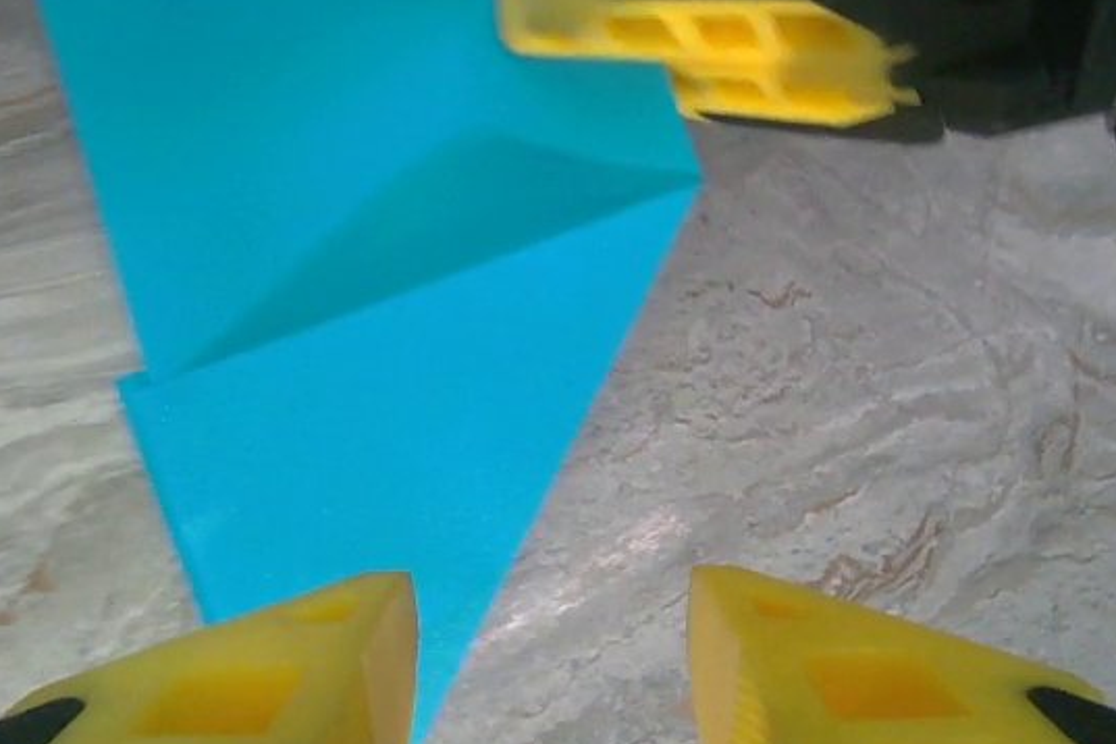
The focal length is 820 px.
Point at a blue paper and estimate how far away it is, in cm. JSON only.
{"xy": [389, 231], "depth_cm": 13.2}
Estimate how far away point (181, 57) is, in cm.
13.6
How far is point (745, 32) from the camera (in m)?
0.107
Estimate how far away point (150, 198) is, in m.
0.136
